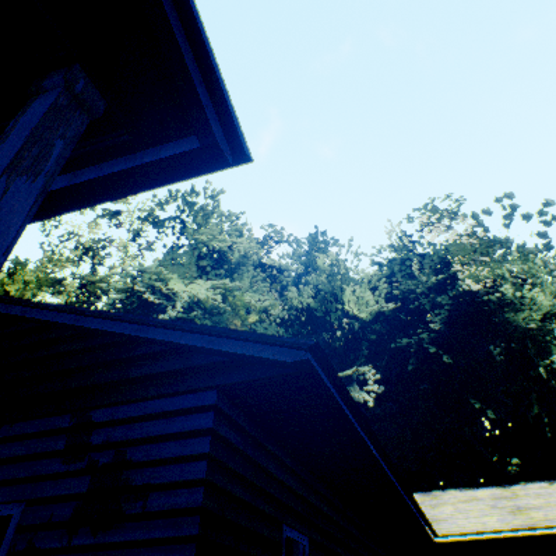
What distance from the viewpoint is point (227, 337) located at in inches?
186

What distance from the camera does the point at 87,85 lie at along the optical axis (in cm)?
226

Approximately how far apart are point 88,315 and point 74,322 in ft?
0.83

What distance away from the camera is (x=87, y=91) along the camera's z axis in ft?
7.39

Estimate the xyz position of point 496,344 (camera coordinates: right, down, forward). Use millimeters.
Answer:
(8686, 2600, 17287)

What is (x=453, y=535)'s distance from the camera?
11.4m

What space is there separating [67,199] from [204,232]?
23051mm

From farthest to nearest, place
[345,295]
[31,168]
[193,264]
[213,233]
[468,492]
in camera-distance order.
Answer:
1. [213,233]
2. [193,264]
3. [345,295]
4. [468,492]
5. [31,168]

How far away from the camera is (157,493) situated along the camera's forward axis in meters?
4.64

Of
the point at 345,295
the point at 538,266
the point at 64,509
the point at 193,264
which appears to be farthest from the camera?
the point at 193,264

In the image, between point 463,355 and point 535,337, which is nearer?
point 535,337

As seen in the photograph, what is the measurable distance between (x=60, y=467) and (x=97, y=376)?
3.40 ft

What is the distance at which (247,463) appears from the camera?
544 cm

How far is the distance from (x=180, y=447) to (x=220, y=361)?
3.15 feet

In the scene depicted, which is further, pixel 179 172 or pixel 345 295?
pixel 345 295

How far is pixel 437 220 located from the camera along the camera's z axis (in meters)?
23.7

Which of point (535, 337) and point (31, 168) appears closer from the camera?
point (31, 168)

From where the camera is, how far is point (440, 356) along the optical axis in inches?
773

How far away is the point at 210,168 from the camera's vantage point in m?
2.54

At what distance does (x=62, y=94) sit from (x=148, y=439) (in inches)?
153

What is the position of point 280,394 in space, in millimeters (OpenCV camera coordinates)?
(45, 1301, 5207)

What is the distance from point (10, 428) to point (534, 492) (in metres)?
15.1

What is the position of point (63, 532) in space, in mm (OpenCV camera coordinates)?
(-2059, 2457, 4787)
